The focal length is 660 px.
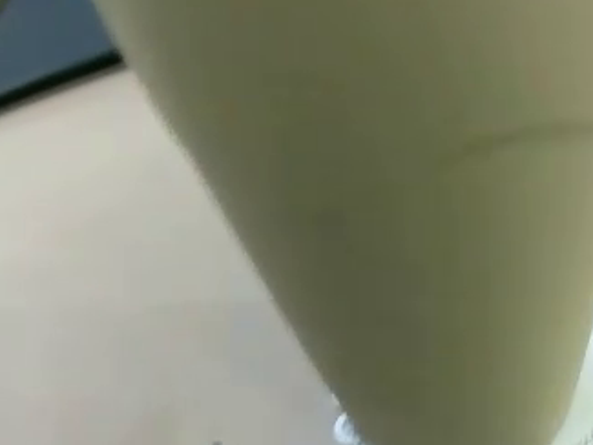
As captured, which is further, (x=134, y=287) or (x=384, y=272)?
(x=134, y=287)

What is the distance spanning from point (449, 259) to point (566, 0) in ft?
0.13

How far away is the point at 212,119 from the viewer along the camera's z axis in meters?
0.08

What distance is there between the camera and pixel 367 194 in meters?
0.08

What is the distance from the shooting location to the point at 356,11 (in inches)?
2.35

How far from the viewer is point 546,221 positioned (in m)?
0.08

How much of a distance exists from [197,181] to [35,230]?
0.265 ft

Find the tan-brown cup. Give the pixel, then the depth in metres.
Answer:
[405, 126], 0.070 metres

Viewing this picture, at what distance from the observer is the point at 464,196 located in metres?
0.08

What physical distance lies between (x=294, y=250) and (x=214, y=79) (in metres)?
0.03

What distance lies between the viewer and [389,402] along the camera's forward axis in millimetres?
122

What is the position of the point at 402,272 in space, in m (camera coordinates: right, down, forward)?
(0.014, 0.007, 0.089)

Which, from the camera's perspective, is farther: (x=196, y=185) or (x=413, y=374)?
(x=196, y=185)

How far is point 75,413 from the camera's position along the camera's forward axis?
0.674 ft

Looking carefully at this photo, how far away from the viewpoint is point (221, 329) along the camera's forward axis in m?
0.21

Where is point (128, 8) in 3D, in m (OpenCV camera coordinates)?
(-0.019, -0.024, 0.071)

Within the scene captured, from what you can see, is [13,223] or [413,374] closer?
[413,374]
